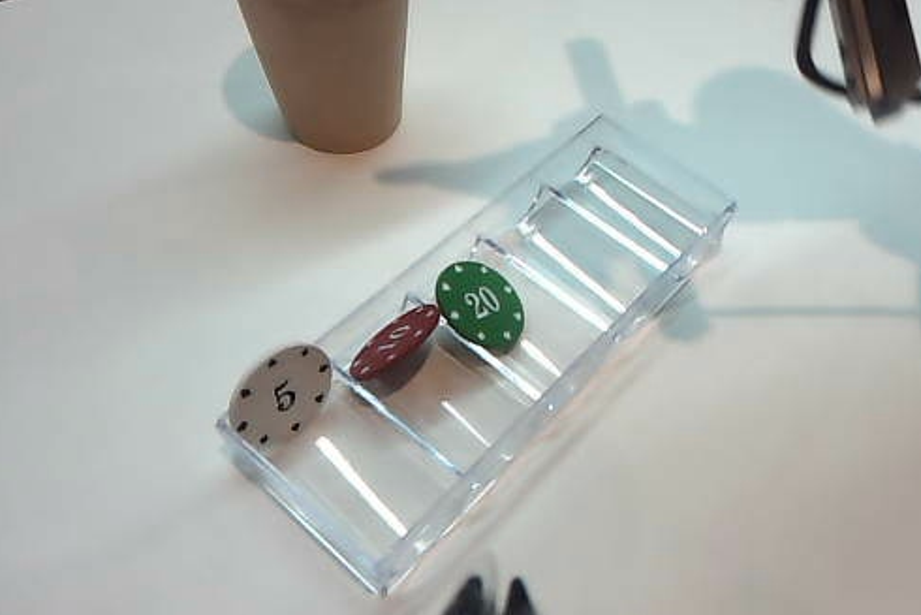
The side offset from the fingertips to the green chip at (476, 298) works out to 3.0 cm to the left.
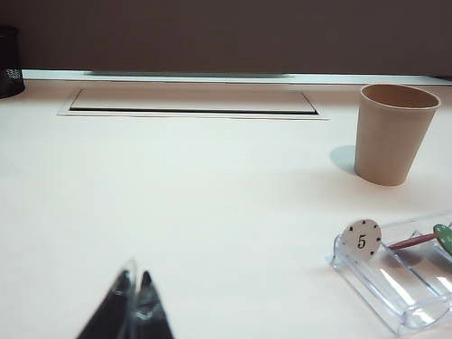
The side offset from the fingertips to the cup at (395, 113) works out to 22.0 cm to the right.
